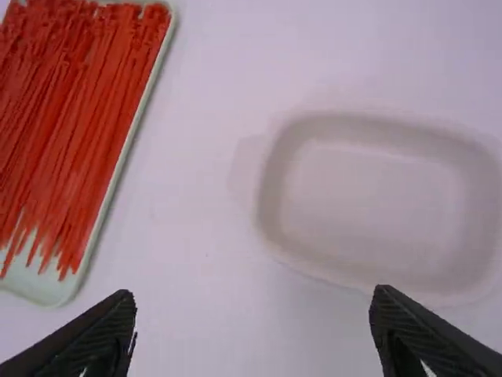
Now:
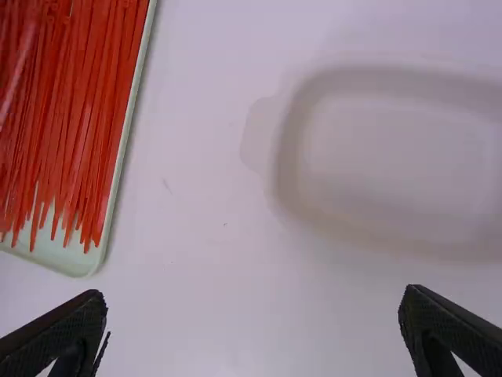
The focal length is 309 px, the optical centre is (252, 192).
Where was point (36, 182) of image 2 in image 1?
[22, 207]
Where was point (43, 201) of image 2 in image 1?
[25, 227]
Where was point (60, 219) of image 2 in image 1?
[40, 246]
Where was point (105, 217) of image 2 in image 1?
[88, 244]
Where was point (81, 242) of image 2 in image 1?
[58, 269]
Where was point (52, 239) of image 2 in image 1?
[27, 267]
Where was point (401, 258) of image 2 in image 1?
hidden
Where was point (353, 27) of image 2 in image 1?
[330, 86]
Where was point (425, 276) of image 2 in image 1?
hidden
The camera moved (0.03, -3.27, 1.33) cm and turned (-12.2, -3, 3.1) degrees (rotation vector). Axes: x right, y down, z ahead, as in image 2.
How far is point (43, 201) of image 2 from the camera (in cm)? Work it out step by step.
Match in image 1: (25, 227)
Lens distortion: small
Corrected for the turn = (25, 227) rotated by (12.2, 3, -3.1) degrees = (50, 172)
Disparity in y = 172 - 201 = -29 px
Pixels from centre = 172 - 192 = -20 px
Depth = (focal length * move down - pixels from centre * move ahead) / disparity = (309 * (-3.27) - (-20) * 1.33) / (-29) = (-1010.43 - (-26.6)) / (-29) = -983.83 / (-29) = 33.9 cm
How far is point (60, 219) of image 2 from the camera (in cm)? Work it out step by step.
Match in image 1: (40, 246)
Lens distortion: small
Corrected for the turn = (40, 246) rotated by (12.2, 3, -3.1) degrees = (68, 189)
Disparity in y = 189 - 219 = -30 px
Pixels from centre = 189 - 192 = -3 px
Depth = (focal length * move down - pixels from centre * move ahead) / disparity = (309 * (-3.27) - (-3) * 1.33) / (-30) = (-1010.43 - (-3.99)) / (-30) = -1006.44 / (-30) = 33.5 cm
